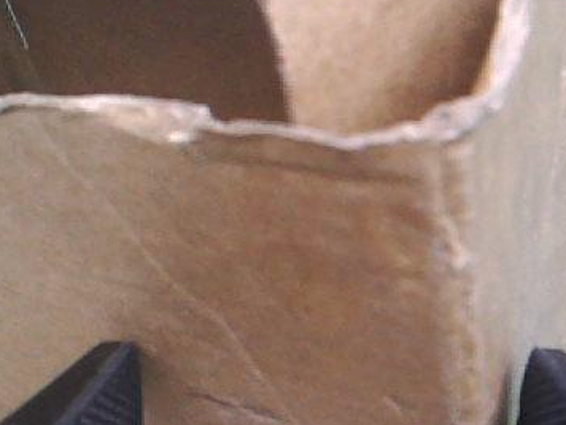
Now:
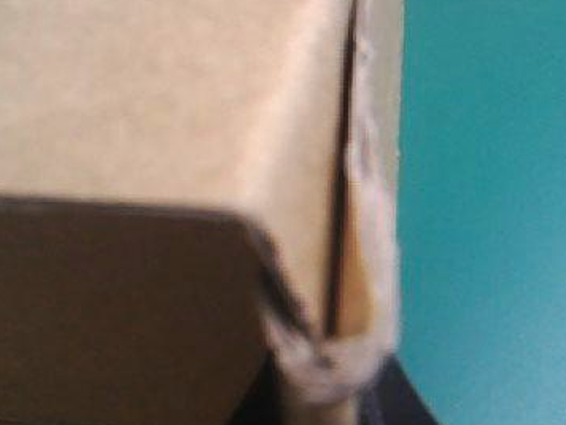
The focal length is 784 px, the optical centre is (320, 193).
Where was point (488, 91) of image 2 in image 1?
out of view
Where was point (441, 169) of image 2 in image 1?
out of view
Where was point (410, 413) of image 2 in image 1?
on the gripper
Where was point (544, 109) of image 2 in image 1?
out of view
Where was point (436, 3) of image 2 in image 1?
out of view
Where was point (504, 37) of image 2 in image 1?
out of view
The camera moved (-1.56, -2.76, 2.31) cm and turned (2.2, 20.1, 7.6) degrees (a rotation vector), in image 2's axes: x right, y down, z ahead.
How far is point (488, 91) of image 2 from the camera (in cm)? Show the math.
Match in image 1: out of view, so can't triangulate
Depth by eye ≈ 33.3 cm
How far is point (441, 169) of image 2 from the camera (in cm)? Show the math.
Match in image 1: out of view, so can't triangulate
Depth by eye ≈ 31.2 cm
